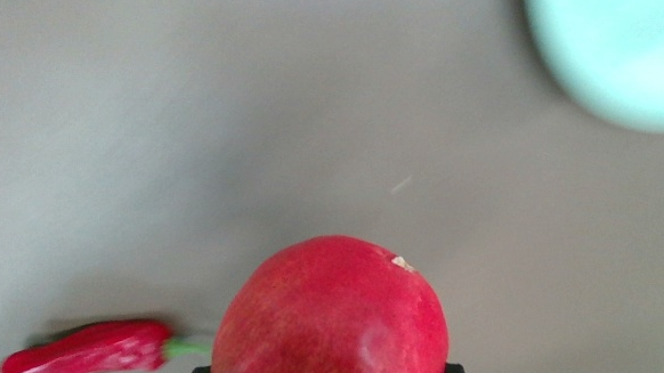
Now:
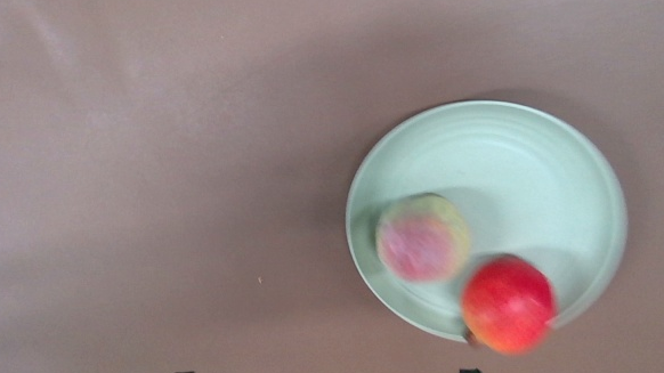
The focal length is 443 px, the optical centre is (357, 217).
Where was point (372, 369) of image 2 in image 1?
[587, 253]
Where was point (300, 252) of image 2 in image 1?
[446, 128]
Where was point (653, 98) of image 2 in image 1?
out of view
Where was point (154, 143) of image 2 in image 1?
[168, 59]
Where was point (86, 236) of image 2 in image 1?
[124, 258]
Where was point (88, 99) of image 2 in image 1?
[37, 36]
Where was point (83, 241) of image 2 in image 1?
[124, 267]
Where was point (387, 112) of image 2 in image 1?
out of view
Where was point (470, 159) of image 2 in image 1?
out of view
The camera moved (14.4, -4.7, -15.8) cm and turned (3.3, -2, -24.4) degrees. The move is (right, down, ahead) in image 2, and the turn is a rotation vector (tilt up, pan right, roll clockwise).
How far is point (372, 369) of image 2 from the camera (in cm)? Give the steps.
In image 1: (587, 253)
Lens distortion: small
Without the rotation = (587, 253) rotated by (-3.3, 2, 24.4) degrees = (567, 377)
Parallax in x = 567 − 372 = 195 px
Pixels from centre = 567 − 357 = 210 px
Depth = (focal length × move right − pixels from centre × move ahead) / parallax = (443 × 14.4 − 210 × (-15.8)) / 195 = (6379.2 − (-3318)) / 195 = 9697.2 / 195 = 49.7 cm
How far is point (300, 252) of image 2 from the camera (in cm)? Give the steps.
In image 1: (446, 128)
Lens distortion: small
Without the rotation = (446, 128) rotated by (-3.3, 2, 24.4) degrees = (485, 201)
Parallax in x = 485 − 300 = 185 px
Pixels from centre = 485 − 357 = 128 px
Depth = (focal length × move right − pixels from centre × move ahead) / parallax = (443 × 14.4 − 128 × (-15.8)) / 185 = (6379.2 − (-2022.4)) / 185 = 8401.6 / 185 = 45.4 cm
